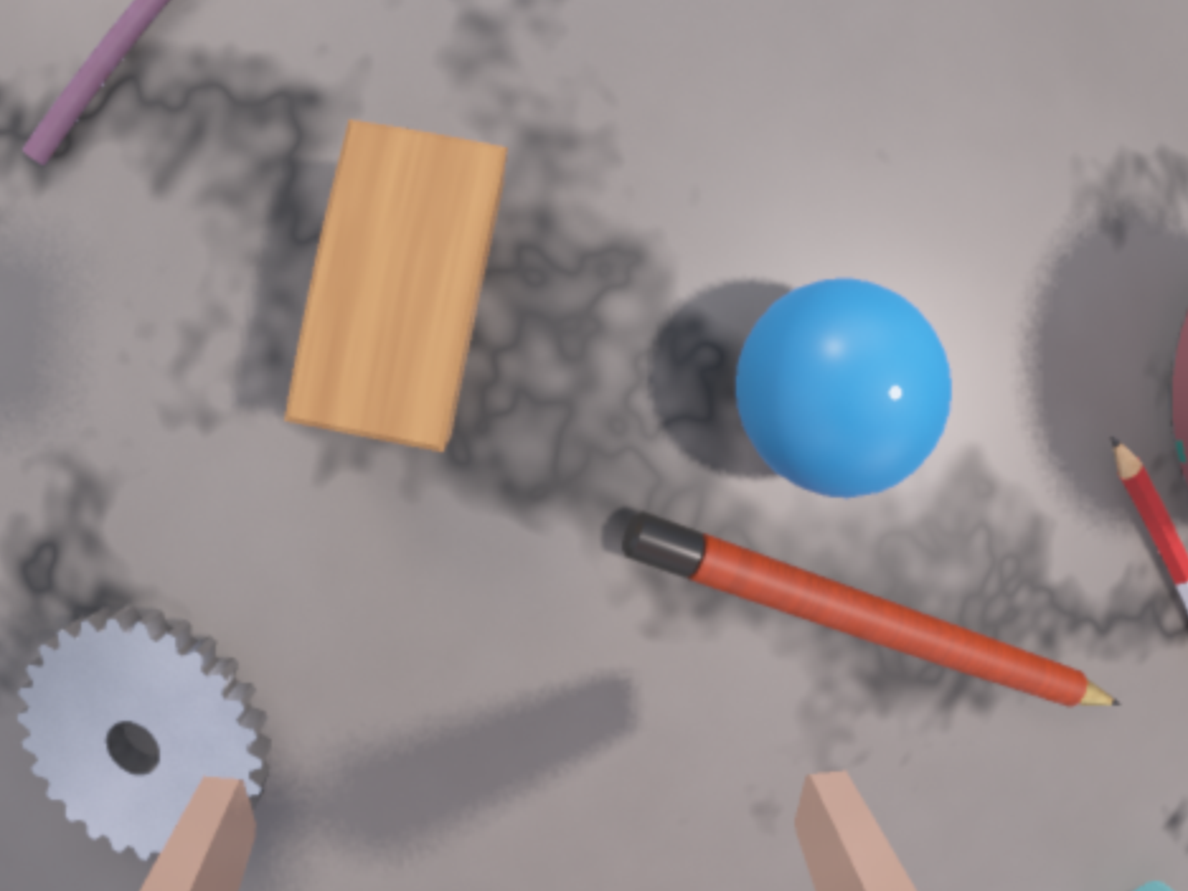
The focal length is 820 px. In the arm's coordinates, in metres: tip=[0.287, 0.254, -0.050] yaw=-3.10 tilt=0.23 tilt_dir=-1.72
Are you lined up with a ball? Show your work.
Ball: at (844, 387)
Where the gripper would land: (514, 700)
Gap right in the picture ≈ 0.051 m
Gap up in the picture ≈ 0.066 m
Picture right, in the arm's axes = (cos(yaw), sin(yaw)) = (cos(-3.10), sin(-3.10)) = (-0.999, -0.042)
Picture up, in the arm's axes = (-sin(yaw), cos(yaw)) = (0.042, -0.999)
Move = gap right × picture right + gap up × picture up = 0.051 × (-0.999, -0.042) + 0.066 × (0.042, -0.999) = (-0.048, -0.068) m
New position = tip + move = (0.287, 0.254) + (-0.048, -0.068) = (0.239, 0.186) m
Distance to move = √((-0.048)² + (-0.068)²) = 0.083 m
Lined up (within 0.02 m)? 0.083 ≥ 0.02, so no
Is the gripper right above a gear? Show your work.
Gear: at (153, 694)
Where the gripper would land: (514, 700)
Gap right in the picture ≈ -0.074 m
Gap up in the picture ≈ 0.004 m
Picture right, in the arm's axes = (cos(yaw), sin(yaw)) = (cos(-3.10), sin(-3.10)) = (-0.999, -0.042)
Picture up, in the arm's axes = (-sin(yaw), cos(yaw)) = (0.042, -0.999)
Move = gap right × picture right + gap up × picture up = -0.074 × (-0.999, -0.042) + 0.004 × (0.042, -0.999) = (0.074, -0.001) m
New position = tip + move = (0.287, 0.254) + (0.074, -0.001) = (0.361, 0.253) m
Distance to move = √(0.074² + (-0.001)²) = 0.074 m
Lined up (within 0.02 m)? 0.074 ≥ 0.02, so no
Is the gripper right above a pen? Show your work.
Pen: at (851, 610)
Where the gripper would land: (514, 700)
Gap right in the picture ≈ 0.069 m
Gap up in the picture ≈ 0.020 m
Picture right, in the arm's axes = (cos(yaw), sin(yaw)) = (cos(-3.10), sin(-3.10)) = (-0.999, -0.042)
Picture up, in the arm's axes = (-sin(yaw), cos(yaw)) = (0.042, -0.999)
Move = gap right × picture right + gap up × picture up = 0.069 × (-0.999, -0.042) + 0.020 × (0.042, -0.999) = (-0.068, -0.023) m
New position = tip + move = (0.287, 0.254) + (-0.068, -0.023) = (0.219, 0.231) m
Distance to move = √((-0.068)² + (-0.023)²) = 0.072 m
Lined up (within 0.02 m)? 0.072 ≥ 0.02, so no
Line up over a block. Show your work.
Block: at (397, 285)
Where the gripper would land: (514, 700)
Gap right in the picture ≈ -0.019 m
Gap up in the picture ≈ 0.081 m
Picture right, in the arm's axes = (cos(yaw), sin(yaw)) = (cos(-3.10), sin(-3.10)) = (-0.999, -0.042)
Picture up, in the arm's axes = (-sin(yaw), cos(yaw)) = (0.042, -0.999)
Move = gap right × picture right + gap up × picture up = -0.019 × (-0.999, -0.042) + 0.081 × (0.042, -0.999) = (0.022, -0.080) m
New position = tip + move = (0.287, 0.254) + (0.022, -0.080) = (0.309, 0.174) m
Distance to move = √(0.022² + (-0.080)²) = 0.083 m
Lined up already (within 0.02 m)? 0.083 ≥ 0.02, so no
